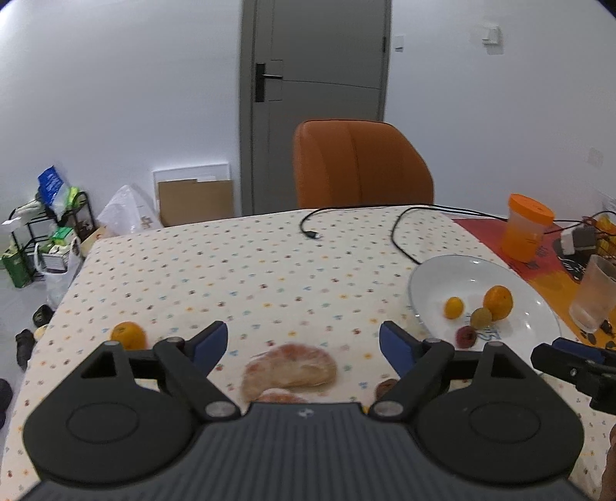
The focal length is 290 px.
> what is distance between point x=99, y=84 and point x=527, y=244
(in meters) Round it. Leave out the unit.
1.94
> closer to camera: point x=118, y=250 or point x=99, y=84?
point x=118, y=250
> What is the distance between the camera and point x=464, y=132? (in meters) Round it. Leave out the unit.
1.03
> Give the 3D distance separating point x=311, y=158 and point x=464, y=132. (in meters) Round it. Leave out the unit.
0.89
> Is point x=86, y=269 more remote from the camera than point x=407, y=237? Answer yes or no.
no
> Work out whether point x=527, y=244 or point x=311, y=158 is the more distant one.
point x=311, y=158
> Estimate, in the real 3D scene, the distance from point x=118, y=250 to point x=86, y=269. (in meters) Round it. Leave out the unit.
0.07
